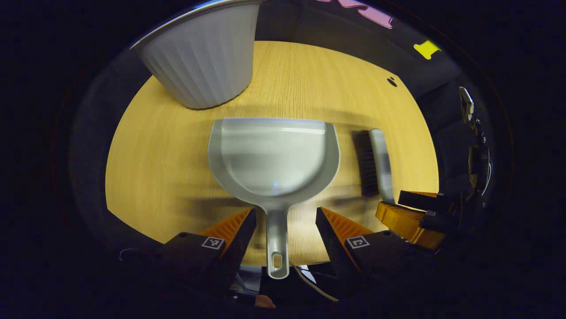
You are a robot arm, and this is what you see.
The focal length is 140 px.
The distance from the camera to point <189, 216> is 16.1 cm.
The estimated distance from the table located at <168, 155> to point <361, 110> is 34.8 cm.
Depth comparison of point <391, 102> and the table located at <168, 155>: the farther is point <391, 102>.
In the real scene, point <350, 107> and point <245, 98> are separated by 18.1 cm, point to point.
Weighing point <361, 110> against point <173, 226> for camera distance, the nearer is point <173, 226>.
